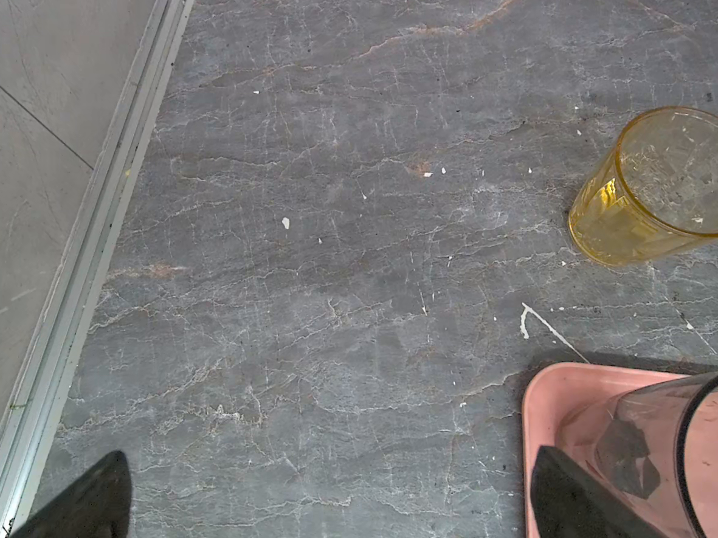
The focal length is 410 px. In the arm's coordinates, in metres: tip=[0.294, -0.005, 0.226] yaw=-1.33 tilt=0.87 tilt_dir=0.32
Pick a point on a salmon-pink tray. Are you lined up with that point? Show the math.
Salmon-pink tray: at (565, 386)
Where the gripper would land, going straight down: (356, 446)
Offset right in the image ≈ 0.150 m
Offset up in the image ≈ 0.035 m
Image right, in the arm's axes = (cos(yaw), sin(yaw)) = (cos(-1.33), sin(-1.33)) = (0.238, -0.971)
Image up, in the arm's axes = (-sin(yaw), cos(yaw)) = (0.971, 0.238)
Move = offset right × image right + offset up × image up = 0.150 × (0.238, -0.971) + 0.035 × (0.971, 0.238) = (0.070, -0.137) m
Target = tip + move = (0.294, -0.005) + (0.070, -0.137) = (0.364, -0.142) m
Distance to move = √(0.070² + (-0.137)²) = 0.154 m
Lined up (within 0.02 m)? 0.154 ≥ 0.02, so no
